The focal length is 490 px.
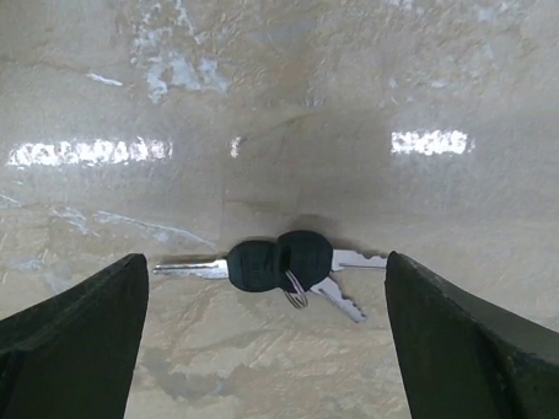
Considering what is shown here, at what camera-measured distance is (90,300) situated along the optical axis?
0.102 metres

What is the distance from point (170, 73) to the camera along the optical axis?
17.1 centimetres

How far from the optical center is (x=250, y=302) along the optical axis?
0.691 feet

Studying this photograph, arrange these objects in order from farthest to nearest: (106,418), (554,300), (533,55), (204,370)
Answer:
(204,370) > (554,300) > (533,55) > (106,418)

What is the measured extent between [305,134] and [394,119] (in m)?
0.033

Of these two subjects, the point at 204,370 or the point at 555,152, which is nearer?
the point at 555,152

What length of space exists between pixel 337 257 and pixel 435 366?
0.096 m

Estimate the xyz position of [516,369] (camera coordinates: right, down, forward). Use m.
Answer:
(0.035, 0.023, 0.071)

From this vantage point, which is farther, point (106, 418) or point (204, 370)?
point (204, 370)

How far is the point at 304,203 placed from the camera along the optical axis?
0.623 ft

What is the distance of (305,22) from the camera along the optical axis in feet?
0.533

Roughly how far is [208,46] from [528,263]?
15.2 centimetres

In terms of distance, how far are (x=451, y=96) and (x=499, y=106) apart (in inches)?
0.69

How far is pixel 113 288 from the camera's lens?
11.5 cm

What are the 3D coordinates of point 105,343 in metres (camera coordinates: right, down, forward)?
(-0.040, 0.030, 0.109)

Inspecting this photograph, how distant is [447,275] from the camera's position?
7.91 inches

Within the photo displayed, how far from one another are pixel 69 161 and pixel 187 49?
65 mm

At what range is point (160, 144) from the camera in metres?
0.182

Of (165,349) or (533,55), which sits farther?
(165,349)

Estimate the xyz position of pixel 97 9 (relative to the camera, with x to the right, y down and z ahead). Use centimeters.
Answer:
(-6.2, -6.9, 16.3)

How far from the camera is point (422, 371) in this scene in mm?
114

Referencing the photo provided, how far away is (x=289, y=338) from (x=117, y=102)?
0.405ft

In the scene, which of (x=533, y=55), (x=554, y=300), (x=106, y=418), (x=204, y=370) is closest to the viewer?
(x=106, y=418)
